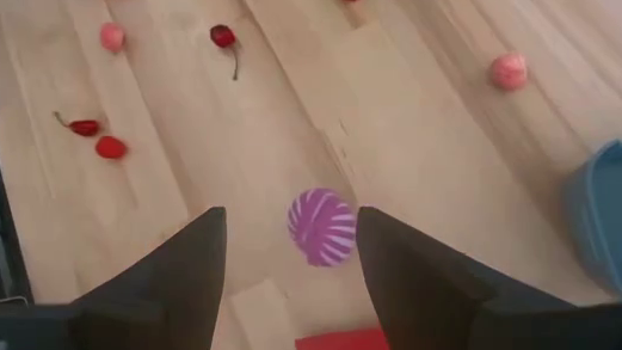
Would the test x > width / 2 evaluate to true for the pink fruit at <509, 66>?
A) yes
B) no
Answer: A
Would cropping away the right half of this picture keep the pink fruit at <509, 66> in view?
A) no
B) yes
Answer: A
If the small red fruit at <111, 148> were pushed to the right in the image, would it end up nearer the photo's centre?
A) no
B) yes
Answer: B
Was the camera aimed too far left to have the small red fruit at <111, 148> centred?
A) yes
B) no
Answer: B
